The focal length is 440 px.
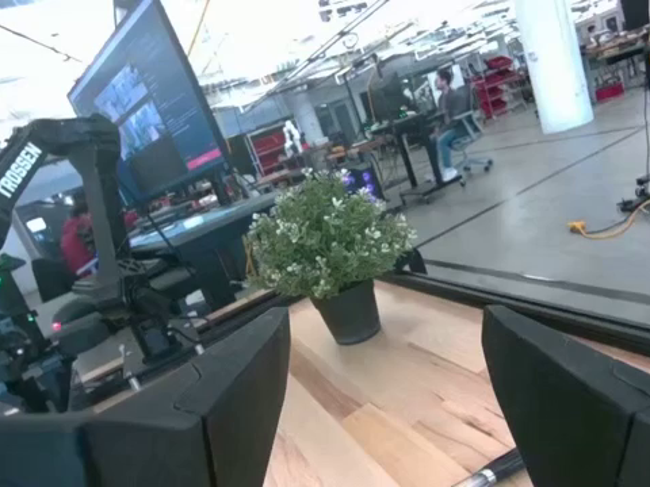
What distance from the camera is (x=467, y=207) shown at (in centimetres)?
419.1

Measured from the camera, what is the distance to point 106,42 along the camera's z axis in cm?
118.8

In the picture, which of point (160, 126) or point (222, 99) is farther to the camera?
point (222, 99)

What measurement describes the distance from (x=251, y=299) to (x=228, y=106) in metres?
4.395

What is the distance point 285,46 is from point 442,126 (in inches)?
78.65

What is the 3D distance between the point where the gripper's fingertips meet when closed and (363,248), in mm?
391

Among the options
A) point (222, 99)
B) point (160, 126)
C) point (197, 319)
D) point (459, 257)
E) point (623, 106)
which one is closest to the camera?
point (197, 319)

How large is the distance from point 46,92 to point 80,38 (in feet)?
2.033

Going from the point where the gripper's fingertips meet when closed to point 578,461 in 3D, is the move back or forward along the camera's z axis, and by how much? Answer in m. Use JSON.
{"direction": "back", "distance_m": 0.041}

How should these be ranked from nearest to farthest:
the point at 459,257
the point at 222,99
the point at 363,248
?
the point at 363,248, the point at 459,257, the point at 222,99

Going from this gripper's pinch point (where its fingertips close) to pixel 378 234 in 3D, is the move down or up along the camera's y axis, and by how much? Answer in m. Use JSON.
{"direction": "up", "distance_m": 0.029}

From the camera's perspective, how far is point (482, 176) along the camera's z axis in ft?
16.632

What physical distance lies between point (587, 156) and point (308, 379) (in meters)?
4.761

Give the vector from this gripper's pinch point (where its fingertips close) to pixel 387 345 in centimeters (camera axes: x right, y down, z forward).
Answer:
(6.1, 10.5, 42.0)

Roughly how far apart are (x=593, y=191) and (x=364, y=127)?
2547 millimetres

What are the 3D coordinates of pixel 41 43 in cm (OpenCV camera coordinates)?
(-268.4, -189.1, 423.8)

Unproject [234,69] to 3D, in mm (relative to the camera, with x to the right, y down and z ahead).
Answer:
(-973, -1886, 4798)

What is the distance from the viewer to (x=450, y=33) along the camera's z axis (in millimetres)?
5105

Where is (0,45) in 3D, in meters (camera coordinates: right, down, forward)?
(-3.007, -1.840, 4.170)

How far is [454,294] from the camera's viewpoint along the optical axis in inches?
22.65

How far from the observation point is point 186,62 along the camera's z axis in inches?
40.31

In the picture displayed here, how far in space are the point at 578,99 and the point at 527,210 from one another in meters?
2.175

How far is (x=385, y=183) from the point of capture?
5.160m

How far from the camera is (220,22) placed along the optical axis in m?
4.672

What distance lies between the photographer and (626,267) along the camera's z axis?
2169 mm

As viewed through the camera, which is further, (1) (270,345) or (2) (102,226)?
(2) (102,226)

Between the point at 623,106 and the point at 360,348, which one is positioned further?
the point at 623,106
